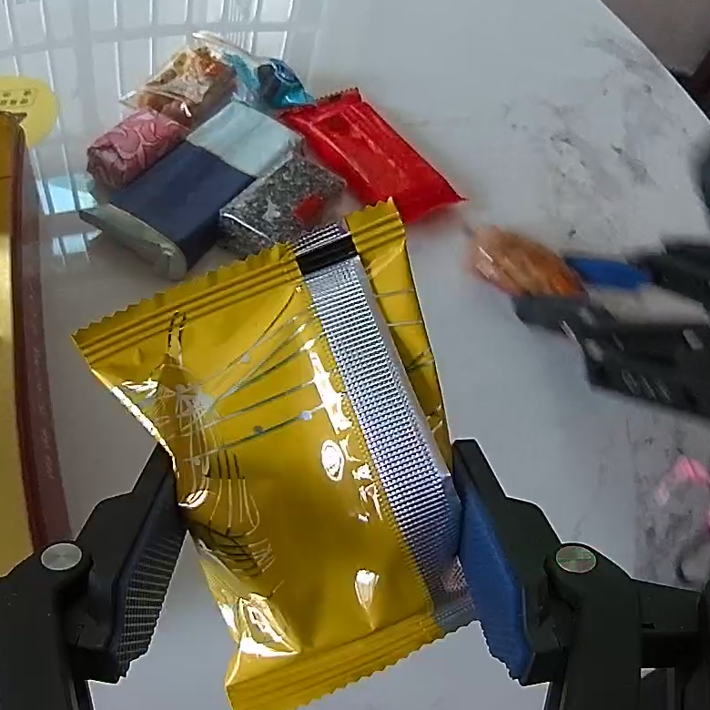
For the red wrapper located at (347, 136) versus the gold foil packet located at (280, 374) in the camera frame, the vertical direction is up.
In distance from the camera, the red wrapper compared with the gold foil packet is farther.
